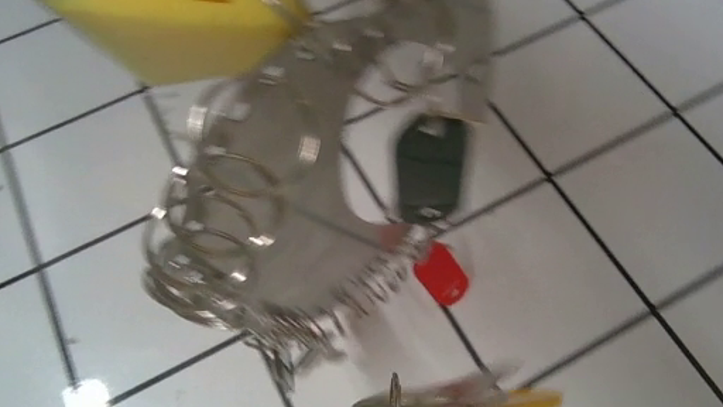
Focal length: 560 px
[request] Which one would be too big for the other's tight-fitting case, the white floor tile near x=671, y=212 or the red tag near x=442, y=276?
[reply] the white floor tile
[request] Looking from the camera, on which side of the white floor tile near x=671, y=212 would you fail to find the red tag near x=442, y=276, left or right?
[reply] right
[request] At the same distance, could all of the red tag near x=442, y=276 be captured in a frame sized to just contain the white floor tile near x=671, y=212?
[reply] yes
[request] Trimming a strip off just one side edge, which side, left or right, would you crop to cut out the red tag near x=442, y=276 but keep the white floor tile near x=671, y=212?
[reply] left
[request] If the picture loses rows of pixels from its top, does the white floor tile near x=671, y=212 outlast the red tag near x=442, y=276?
[reply] no
[request] If the image is covered over from the top downward, is the white floor tile near x=671, y=212 hidden before the red tag near x=442, y=276?
[reply] yes
